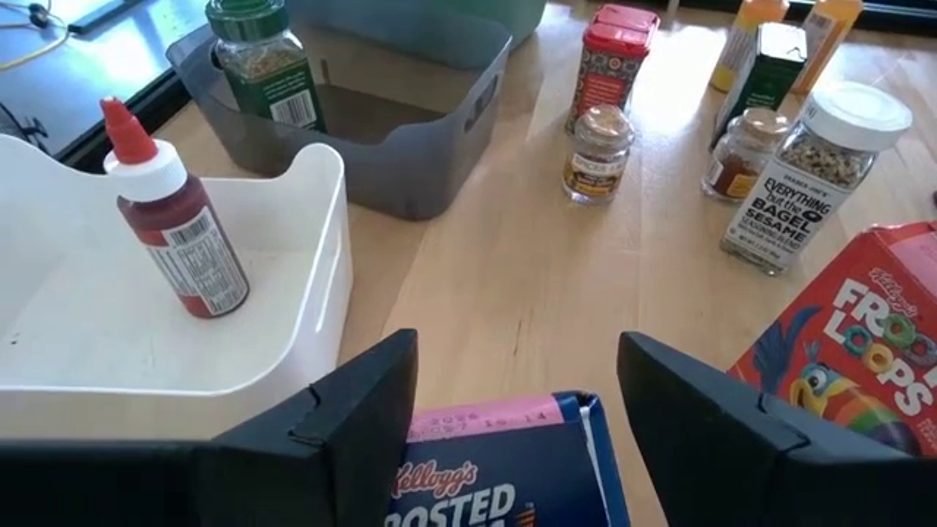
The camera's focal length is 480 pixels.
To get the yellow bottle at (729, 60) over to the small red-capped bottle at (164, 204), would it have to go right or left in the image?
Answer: left
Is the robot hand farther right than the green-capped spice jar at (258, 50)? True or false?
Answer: true
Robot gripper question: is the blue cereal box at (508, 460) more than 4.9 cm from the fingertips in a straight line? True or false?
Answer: false
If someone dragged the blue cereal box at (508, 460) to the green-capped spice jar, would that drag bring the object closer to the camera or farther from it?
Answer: farther
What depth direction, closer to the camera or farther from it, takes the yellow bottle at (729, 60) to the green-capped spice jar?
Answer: closer
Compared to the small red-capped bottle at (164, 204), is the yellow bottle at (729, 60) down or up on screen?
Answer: up
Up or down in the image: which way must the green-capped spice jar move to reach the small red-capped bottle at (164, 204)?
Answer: down
